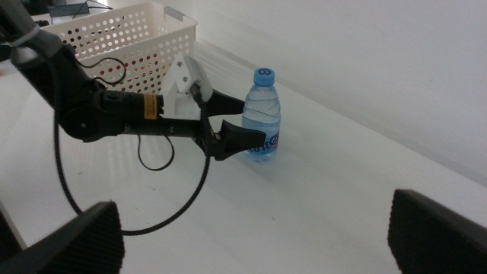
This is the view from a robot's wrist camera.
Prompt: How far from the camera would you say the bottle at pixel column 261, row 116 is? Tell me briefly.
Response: 539 millimeters from the camera.

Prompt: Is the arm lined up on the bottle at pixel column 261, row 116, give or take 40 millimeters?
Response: no

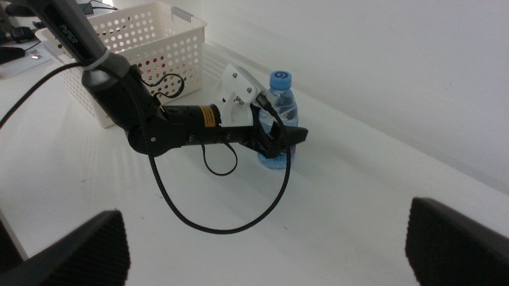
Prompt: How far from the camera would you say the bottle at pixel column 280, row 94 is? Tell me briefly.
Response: 523 millimeters from the camera.

